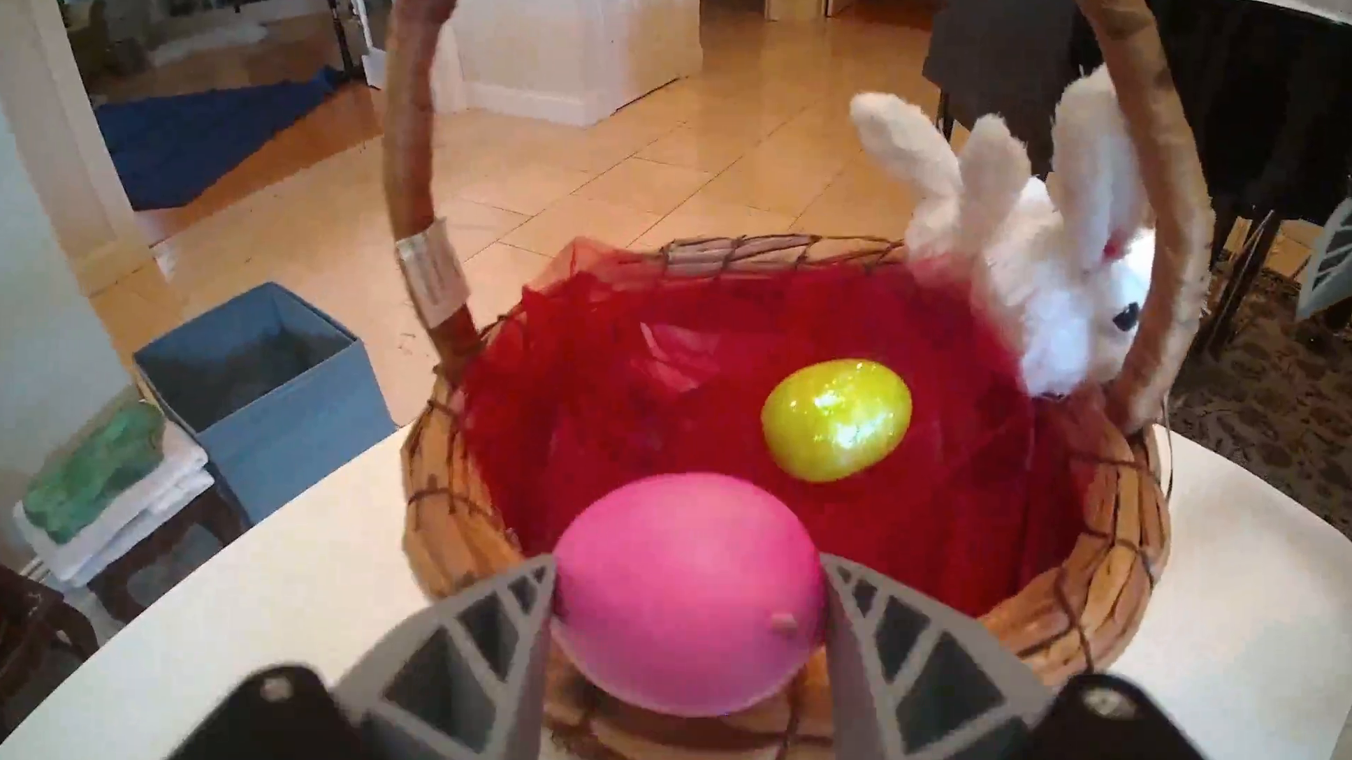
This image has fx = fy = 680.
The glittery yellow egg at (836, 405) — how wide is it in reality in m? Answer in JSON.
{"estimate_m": 0.044}

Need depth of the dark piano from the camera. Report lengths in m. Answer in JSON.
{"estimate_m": 0.696}

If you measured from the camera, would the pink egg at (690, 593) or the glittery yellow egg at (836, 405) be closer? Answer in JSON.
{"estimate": "pink egg"}

